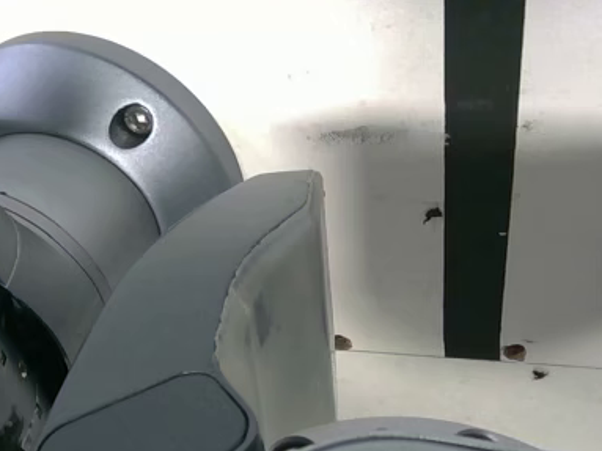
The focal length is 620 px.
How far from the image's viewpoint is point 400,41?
0.165 metres

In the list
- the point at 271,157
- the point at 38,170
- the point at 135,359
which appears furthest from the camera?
the point at 271,157

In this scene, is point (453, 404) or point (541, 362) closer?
point (541, 362)

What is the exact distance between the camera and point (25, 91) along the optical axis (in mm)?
179

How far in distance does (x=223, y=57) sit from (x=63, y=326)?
0.284ft

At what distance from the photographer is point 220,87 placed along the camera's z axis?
18.4cm

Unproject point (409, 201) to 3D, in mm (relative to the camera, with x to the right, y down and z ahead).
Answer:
(34, -7, 193)

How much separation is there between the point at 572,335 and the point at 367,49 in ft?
0.402

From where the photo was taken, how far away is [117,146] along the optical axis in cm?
18.0

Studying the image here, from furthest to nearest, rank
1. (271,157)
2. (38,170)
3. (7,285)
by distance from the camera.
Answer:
(271,157) → (38,170) → (7,285)

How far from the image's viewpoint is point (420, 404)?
0.248m

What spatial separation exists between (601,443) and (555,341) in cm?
6.0

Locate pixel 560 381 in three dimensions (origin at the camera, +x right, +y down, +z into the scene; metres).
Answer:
(0.096, 0.058, 0.224)

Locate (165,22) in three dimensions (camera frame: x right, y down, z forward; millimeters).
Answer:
(-39, -58, 177)

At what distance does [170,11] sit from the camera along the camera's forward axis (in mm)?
174

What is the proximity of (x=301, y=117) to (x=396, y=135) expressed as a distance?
0.029 m

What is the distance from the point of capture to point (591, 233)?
186 millimetres

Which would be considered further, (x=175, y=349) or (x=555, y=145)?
(x=555, y=145)

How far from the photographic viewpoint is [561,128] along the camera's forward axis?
0.554 ft

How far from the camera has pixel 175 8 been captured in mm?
173

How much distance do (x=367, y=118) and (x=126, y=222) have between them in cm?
7.6

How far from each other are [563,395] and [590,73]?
127 mm

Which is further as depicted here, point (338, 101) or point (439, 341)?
point (439, 341)
